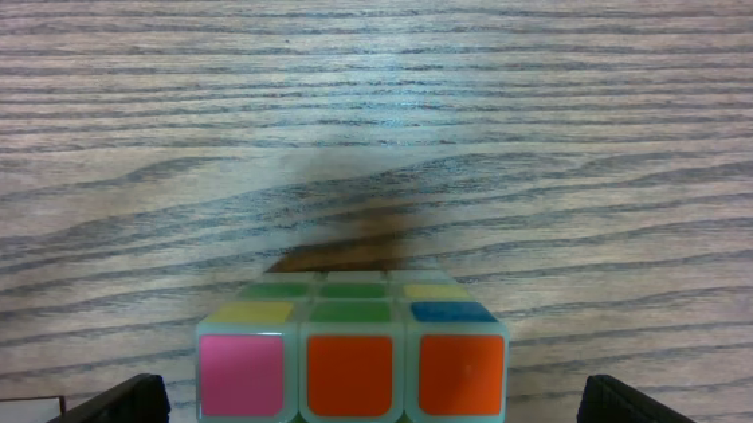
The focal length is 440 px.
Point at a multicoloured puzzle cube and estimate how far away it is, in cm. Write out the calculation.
Pixel: (353, 357)
Edges: (197, 376), (505, 376)
Size in the image = 505 - 197 = 308 px
True size: about 5.3 cm
Depth = focal length * true size / size in the image = 440 * 5.3 / 308 = 7.6 cm
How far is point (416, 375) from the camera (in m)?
0.076
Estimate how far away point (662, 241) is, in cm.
13.0
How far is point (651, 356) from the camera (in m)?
0.134
